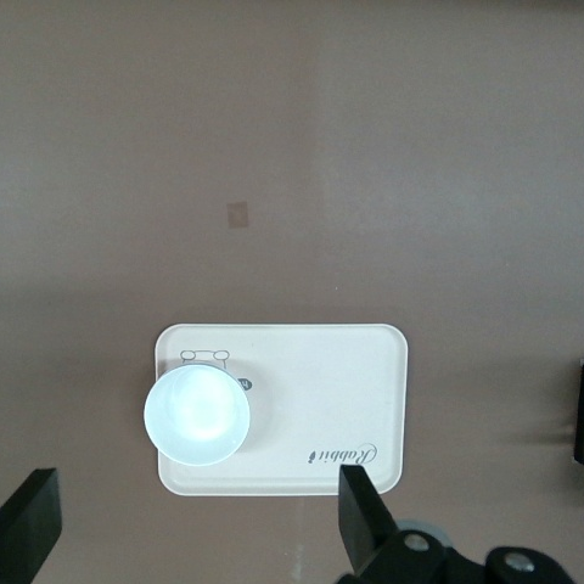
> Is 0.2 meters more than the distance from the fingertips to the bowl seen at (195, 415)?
nope
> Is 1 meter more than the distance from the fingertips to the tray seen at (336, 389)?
yep
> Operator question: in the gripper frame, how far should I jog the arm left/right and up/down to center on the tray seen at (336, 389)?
0.140 meters to the right; 0.089 meters down
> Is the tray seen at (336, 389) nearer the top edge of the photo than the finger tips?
yep
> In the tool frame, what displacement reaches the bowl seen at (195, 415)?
0.034 meters to the left; 0.117 meters down; 0.399 meters forward
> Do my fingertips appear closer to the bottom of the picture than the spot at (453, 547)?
nope
